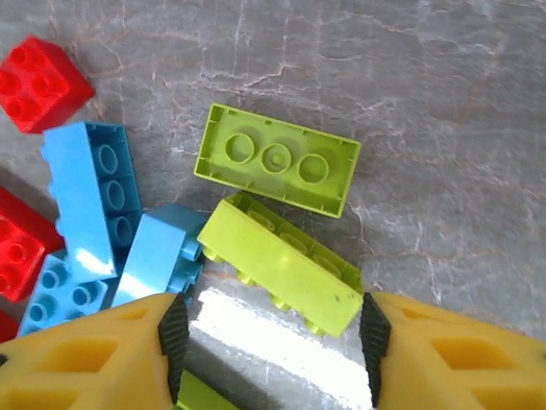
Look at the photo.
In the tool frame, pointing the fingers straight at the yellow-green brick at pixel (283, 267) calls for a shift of 4 mm right and 29 mm down.
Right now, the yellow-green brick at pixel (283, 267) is 57 mm from the gripper tips.
